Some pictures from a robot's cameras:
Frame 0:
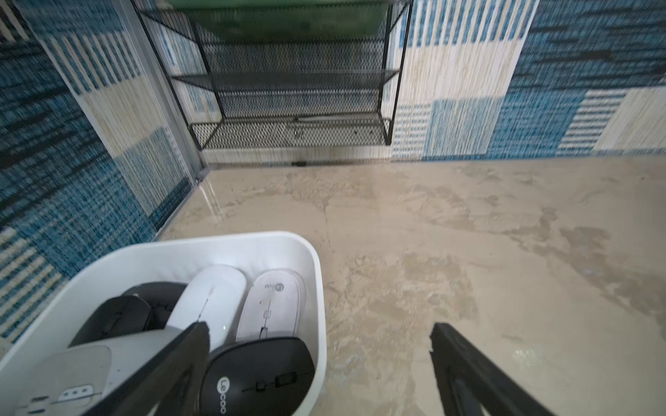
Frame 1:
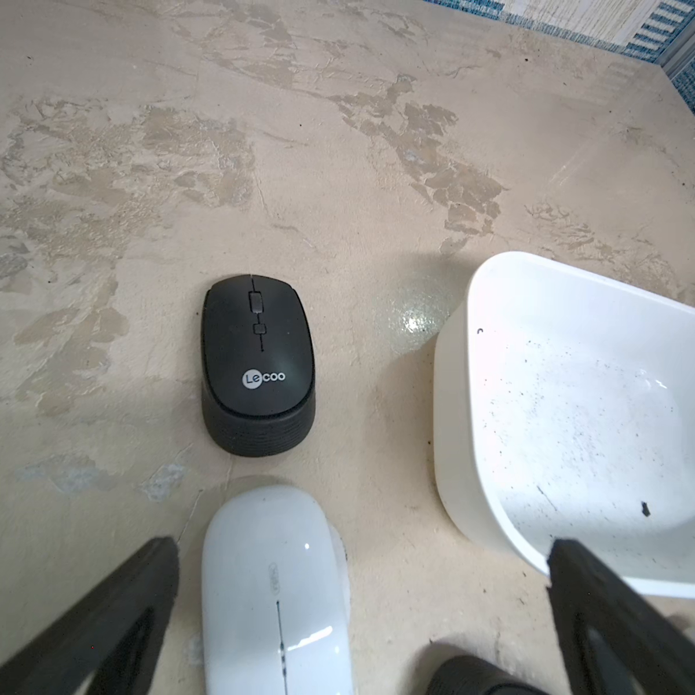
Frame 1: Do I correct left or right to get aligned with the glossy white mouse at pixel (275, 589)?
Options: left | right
left
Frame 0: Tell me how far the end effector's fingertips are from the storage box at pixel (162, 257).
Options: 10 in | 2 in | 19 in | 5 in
10 in
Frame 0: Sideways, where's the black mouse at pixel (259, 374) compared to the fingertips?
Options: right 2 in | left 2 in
left 2 in
